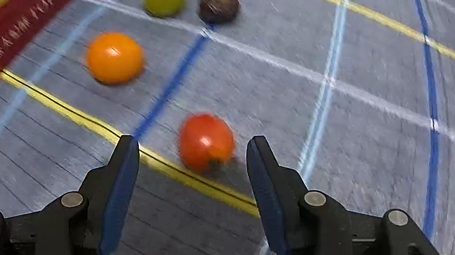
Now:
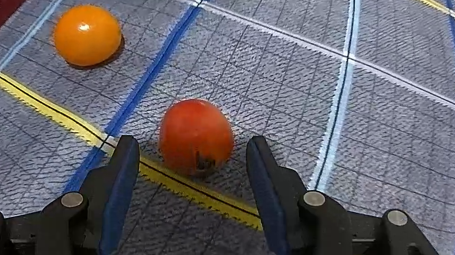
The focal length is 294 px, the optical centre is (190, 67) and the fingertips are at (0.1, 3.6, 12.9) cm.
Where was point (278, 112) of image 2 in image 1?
[269, 124]
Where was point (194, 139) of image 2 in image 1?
[205, 143]
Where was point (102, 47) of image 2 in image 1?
[128, 69]
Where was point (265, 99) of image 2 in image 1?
[259, 114]
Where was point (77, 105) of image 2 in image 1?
[107, 116]
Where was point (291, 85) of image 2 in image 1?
[280, 103]
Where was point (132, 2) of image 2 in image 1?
[149, 30]
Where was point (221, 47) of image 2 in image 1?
[224, 71]
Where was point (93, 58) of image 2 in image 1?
[120, 77]
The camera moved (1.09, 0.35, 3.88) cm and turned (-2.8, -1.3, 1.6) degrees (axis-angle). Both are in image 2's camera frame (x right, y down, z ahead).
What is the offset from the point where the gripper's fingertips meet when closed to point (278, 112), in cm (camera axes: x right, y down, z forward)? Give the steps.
In image 1: (269, 124)
Lens distortion: small
With the camera's turn undone = (269, 124) rotated by (2.8, 1.3, -1.6) degrees = (277, 107)
Shift in y = 107 - 112 = -5 px, too small to triangulate
Estimated depth ~ 14.6 cm
Right of the camera = (x - centre x) * depth / focal length = (278 - 190) * 14.6 / 294 = 4.4 cm
Down from the camera = (y - centre y) * depth / focal length = (112 - 67) * 14.6 / 294 = 2.2 cm
From the fingertips = (right, down, depth) - fingertips = (4.4, 2.2, 14.6) - (0.1, 3.6, 12.9) = (4.3, -1.4, 1.7) cm
Between the fingers? no
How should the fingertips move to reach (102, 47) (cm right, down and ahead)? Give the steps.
In image 1: (128, 69)
Lens distortion: small
With the camera's turn undone = (128, 69) rotated by (2.8, 1.3, -1.6) degrees = (135, 56)
Shift in x = 135 - 102 = 33 px
Pixels from centre = 135 - 190 = -55 px
Depth = (focal length * move right - pixels from centre * move ahead) / shift = (294 * 1.09 - (-55) * 3.88) / 33 = (320.46 - (-213.4)) / 33 = 533.86 / 33 = 16.2 cm
Right of the camera ~ -5.1 cm
Down from the camera ~ -1.1 cm
From the fingertips = (right, down, depth) - fingertips = (-5.1, -1.1, 16.2) - (0.1, 3.6, 12.9) = (-5.2, -4.7, 3.3) cm
Between the fingers? no
